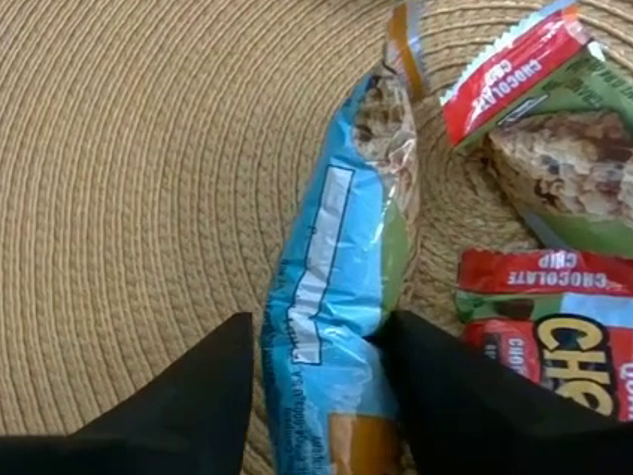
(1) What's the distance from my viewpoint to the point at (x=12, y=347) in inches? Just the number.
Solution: 5.1
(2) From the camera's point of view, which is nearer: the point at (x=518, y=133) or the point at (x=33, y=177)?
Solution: point at (x=518, y=133)
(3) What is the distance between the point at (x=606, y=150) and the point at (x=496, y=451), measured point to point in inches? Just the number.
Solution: 2.8
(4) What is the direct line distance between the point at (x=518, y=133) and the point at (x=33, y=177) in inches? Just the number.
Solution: 5.4
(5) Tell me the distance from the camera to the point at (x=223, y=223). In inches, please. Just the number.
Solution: 5.3
